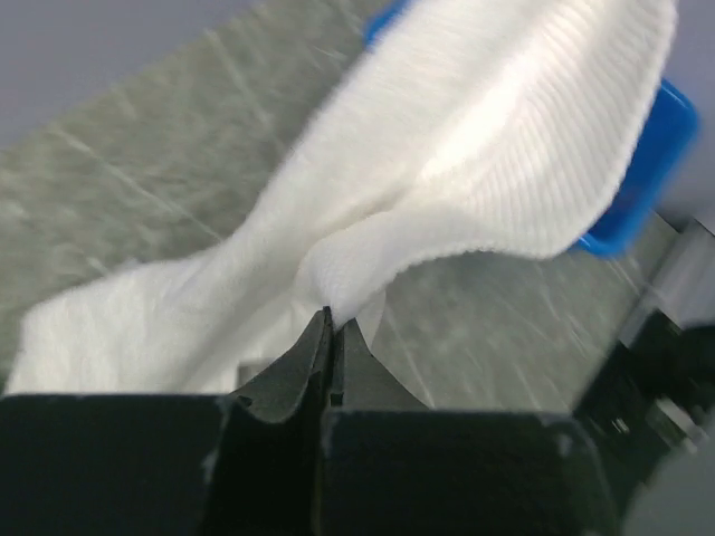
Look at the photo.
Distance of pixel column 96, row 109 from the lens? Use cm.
53.3 cm.
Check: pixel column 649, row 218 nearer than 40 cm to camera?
Nope.
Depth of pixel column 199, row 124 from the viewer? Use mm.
558 mm.
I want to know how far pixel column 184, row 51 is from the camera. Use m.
0.585 m.
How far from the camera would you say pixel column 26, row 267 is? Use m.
0.464 m.
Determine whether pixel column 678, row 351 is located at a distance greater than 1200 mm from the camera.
Nope.
